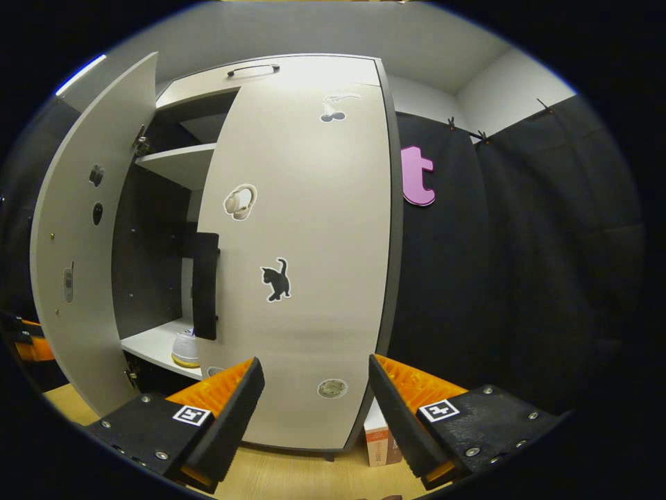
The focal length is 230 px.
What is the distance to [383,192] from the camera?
0.275 metres

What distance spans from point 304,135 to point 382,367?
31.9 centimetres

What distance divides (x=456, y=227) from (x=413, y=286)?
36.5cm

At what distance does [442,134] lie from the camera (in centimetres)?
97.7

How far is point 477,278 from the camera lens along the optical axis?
0.823 metres

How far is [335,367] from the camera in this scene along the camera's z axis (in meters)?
0.259

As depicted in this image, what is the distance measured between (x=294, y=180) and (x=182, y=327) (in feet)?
1.819

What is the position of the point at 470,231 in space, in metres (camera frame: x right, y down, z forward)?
(0.635, -0.098, 0.867)

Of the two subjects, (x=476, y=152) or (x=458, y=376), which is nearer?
(x=458, y=376)

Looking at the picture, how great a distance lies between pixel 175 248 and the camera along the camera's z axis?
0.540 metres

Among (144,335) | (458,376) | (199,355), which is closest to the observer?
(199,355)

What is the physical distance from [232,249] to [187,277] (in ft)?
1.631

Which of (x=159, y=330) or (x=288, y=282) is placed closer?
(x=288, y=282)

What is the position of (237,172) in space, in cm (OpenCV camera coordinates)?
(-12.8, -12.2, 26.4)

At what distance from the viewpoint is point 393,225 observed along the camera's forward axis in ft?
0.898

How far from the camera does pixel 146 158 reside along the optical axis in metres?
0.321

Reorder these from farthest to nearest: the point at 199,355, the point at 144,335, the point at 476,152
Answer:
the point at 476,152
the point at 144,335
the point at 199,355

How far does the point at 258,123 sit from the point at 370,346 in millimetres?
401

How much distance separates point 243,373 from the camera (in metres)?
0.113

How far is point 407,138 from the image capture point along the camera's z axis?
951 mm

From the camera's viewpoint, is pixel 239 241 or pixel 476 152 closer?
pixel 239 241

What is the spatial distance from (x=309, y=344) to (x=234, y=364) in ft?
0.385

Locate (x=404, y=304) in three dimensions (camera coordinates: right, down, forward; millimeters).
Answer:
(291, 243, 826)
